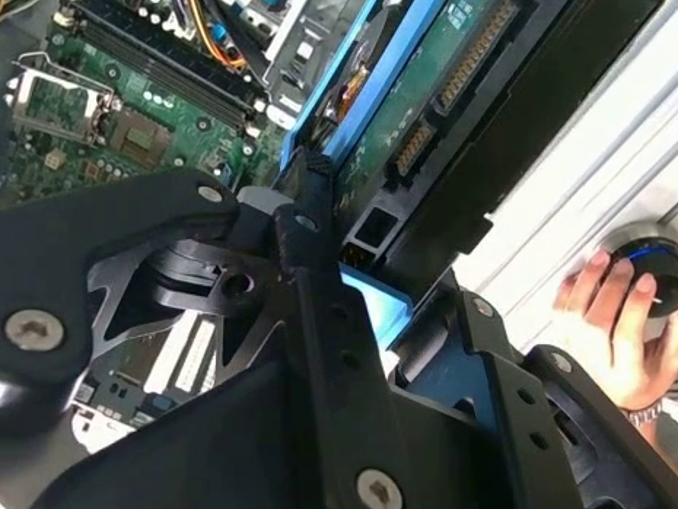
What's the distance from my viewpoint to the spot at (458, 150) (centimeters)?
Around 11.3 cm.
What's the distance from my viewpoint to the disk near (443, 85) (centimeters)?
Around 11.0 cm.
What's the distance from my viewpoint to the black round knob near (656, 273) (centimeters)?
Around 44.4 cm.
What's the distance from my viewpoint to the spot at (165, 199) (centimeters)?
Around 9.9 cm.
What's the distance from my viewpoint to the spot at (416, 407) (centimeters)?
Around 8.9 cm.
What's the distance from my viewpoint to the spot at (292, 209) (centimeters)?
Around 11.9 cm.
